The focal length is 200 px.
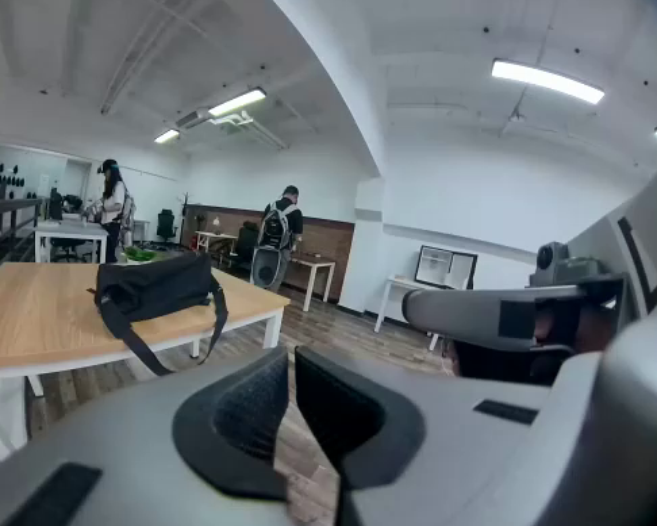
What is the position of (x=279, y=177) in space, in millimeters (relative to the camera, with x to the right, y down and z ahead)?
(-939, -1694, 3734)

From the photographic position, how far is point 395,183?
9.697 feet

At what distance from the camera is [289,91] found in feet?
8.034

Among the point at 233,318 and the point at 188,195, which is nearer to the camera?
the point at 233,318

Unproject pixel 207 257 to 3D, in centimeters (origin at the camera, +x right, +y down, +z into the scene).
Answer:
(-46.5, -1.6, 69.9)

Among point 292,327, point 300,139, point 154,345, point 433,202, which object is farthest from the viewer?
point 300,139

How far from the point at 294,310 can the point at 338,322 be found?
64.7 centimetres

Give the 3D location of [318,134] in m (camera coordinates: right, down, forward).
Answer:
(-0.114, -2.361, 3.358)

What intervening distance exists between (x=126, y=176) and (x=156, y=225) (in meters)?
1.651

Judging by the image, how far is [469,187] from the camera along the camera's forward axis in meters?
2.575

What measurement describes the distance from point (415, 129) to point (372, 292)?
8.602 feet

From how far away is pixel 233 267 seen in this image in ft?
14.007

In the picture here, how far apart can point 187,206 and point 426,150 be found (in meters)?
5.802

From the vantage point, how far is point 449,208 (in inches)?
106.96

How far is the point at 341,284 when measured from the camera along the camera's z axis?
350.2cm

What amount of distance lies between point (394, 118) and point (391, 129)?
0.597 ft

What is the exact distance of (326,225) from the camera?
11.535ft

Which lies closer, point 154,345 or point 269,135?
point 154,345

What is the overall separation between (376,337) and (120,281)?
2663mm

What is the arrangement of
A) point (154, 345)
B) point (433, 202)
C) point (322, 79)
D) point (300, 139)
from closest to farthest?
1. point (154, 345)
2. point (322, 79)
3. point (433, 202)
4. point (300, 139)

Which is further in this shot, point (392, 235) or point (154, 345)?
point (392, 235)

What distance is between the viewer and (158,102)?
2.567 metres

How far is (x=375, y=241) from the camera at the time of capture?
3097mm
